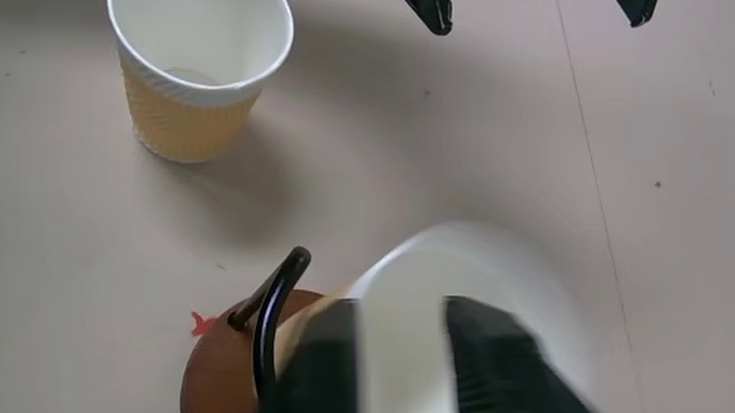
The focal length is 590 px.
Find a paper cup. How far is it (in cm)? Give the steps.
Position in the image: (200, 17)
Opposite edges: (121, 62), (292, 25)
Span in pixels = sqrt((292 - 121)^2 + (62 - 25)^2) = 175 px
True span ≈ 7.5 cm
Distance from the camera = focal length * true span / span in pixels = 590 * 7.5 / 175 = 25.3 cm
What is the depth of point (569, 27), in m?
0.464
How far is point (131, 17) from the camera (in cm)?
25.7
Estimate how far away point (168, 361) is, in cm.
27.9
